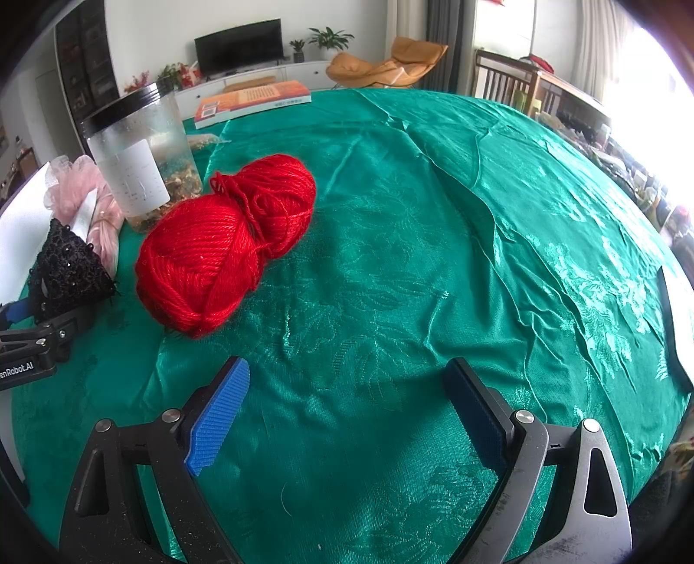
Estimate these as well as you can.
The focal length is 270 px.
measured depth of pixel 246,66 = 183 centimeters.
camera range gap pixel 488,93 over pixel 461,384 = 143 centimeters.
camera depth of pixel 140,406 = 9 centimeters.
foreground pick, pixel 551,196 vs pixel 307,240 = Pixel 307,240.
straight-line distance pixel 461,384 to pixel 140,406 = 15 centimeters.
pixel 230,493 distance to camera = 7 centimeters.
